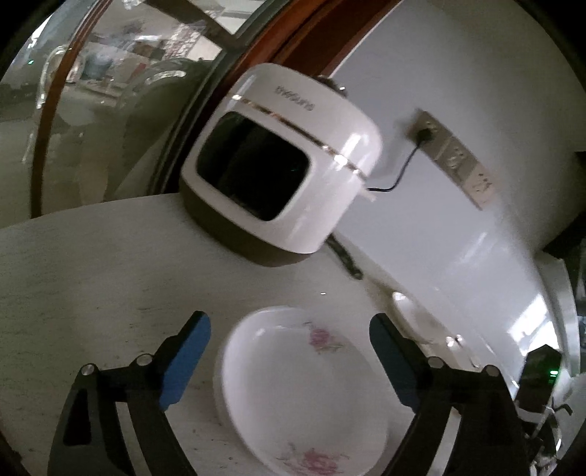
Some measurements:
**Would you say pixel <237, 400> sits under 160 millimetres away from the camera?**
yep

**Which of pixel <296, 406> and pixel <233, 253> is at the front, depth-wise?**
It's pixel <296, 406>.

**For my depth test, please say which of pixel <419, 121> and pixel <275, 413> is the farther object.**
Farther: pixel <419, 121>

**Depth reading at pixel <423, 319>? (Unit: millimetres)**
Looks like 488 millimetres.

